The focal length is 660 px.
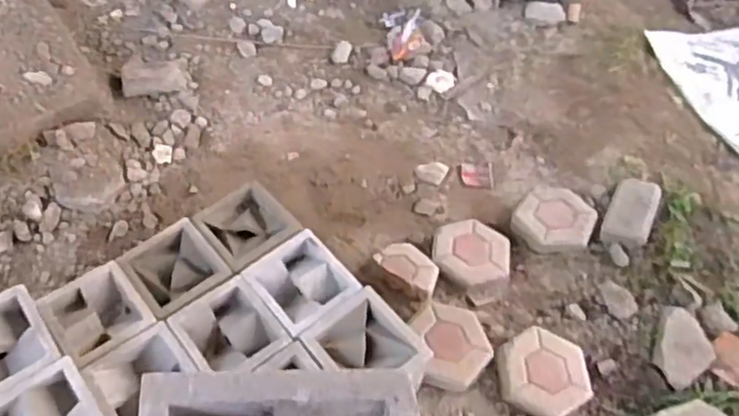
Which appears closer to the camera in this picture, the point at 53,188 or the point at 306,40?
the point at 53,188

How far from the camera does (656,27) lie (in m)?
2.492

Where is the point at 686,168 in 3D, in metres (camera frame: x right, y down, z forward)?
(0.885, -0.119, 2.079)

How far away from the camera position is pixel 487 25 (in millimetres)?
2416

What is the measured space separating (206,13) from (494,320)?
1.503 metres

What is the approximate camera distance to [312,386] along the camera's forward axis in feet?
1.563

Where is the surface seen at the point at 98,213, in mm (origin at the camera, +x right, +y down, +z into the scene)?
(-791, 19, 1813)

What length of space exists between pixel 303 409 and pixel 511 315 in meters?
1.398

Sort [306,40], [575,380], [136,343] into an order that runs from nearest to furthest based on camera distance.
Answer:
[136,343], [575,380], [306,40]

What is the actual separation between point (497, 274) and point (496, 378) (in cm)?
29.4

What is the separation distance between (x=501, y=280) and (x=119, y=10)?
5.267 ft

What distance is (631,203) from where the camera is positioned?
1991 millimetres

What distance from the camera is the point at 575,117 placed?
88.77 inches

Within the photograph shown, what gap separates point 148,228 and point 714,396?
147.6 cm

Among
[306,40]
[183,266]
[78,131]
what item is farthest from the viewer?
[306,40]

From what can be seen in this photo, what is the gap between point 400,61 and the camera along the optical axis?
2335mm

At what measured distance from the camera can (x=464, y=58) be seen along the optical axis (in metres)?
2.350

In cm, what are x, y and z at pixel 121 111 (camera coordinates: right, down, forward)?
(-80.2, -31.1, 200.8)

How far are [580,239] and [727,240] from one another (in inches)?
14.33

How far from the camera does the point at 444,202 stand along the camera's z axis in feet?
6.713

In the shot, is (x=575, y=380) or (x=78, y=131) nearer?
(x=575, y=380)

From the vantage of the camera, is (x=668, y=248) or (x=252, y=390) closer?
(x=252, y=390)

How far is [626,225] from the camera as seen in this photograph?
6.460 feet
